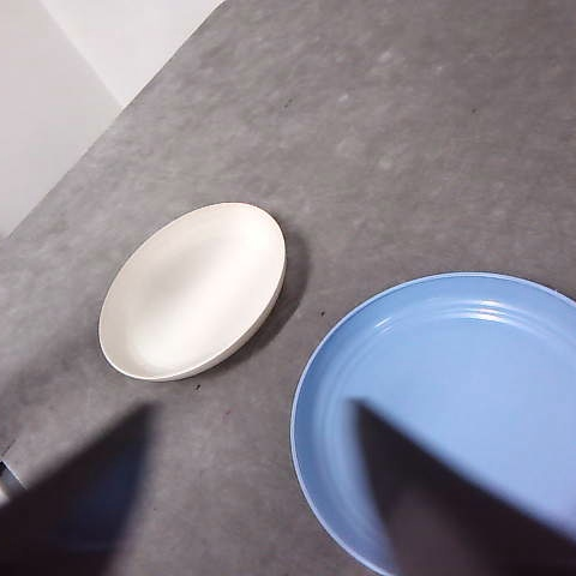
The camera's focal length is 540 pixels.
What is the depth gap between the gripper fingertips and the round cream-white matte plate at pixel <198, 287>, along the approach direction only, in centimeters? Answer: 38.6 centimeters
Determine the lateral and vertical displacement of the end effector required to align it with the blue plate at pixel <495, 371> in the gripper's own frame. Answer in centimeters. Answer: Right 15.3 centimeters / down 10.1 centimeters
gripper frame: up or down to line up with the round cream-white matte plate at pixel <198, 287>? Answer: Down
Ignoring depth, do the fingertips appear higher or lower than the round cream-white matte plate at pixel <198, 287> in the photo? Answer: Lower
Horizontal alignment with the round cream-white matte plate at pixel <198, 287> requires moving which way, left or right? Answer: Left
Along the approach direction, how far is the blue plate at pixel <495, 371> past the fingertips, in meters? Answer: 0.194 meters
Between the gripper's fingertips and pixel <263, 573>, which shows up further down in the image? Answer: Pixel <263, 573>
